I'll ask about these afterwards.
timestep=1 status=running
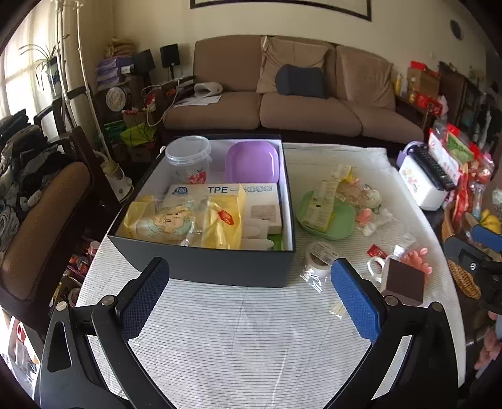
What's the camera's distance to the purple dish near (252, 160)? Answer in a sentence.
It's about 48 centimeters away.
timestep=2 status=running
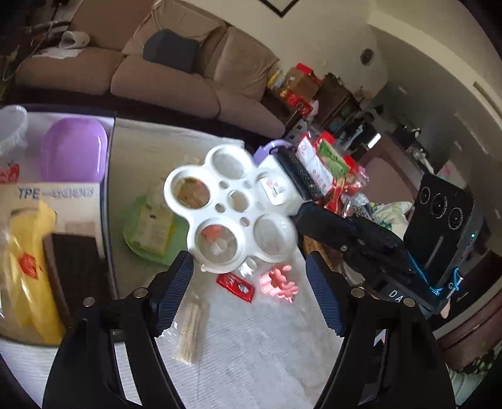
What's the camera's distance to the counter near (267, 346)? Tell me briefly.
27 centimeters or so.
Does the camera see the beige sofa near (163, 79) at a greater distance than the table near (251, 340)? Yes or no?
yes
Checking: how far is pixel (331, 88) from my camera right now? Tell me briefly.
201 centimeters or so.
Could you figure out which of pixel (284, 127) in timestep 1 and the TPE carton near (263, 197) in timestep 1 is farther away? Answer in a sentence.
That's pixel (284, 127) in timestep 1.
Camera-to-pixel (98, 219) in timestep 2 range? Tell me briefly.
21 centimeters.
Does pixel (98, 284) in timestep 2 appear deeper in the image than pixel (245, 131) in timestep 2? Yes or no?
no
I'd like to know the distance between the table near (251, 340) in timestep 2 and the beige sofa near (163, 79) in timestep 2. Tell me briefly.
Best guess: 109 centimeters.
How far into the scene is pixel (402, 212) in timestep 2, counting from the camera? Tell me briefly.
Roughly 123 centimeters from the viewpoint.
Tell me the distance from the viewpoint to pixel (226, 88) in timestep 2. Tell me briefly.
Close to 127 centimeters.
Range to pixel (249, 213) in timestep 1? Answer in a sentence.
Its depth is about 38 centimeters.
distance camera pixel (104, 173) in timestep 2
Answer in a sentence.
It's 25 centimeters away.
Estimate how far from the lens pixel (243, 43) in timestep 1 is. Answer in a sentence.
The camera is 114 centimeters from pixel (243, 43) in timestep 1.
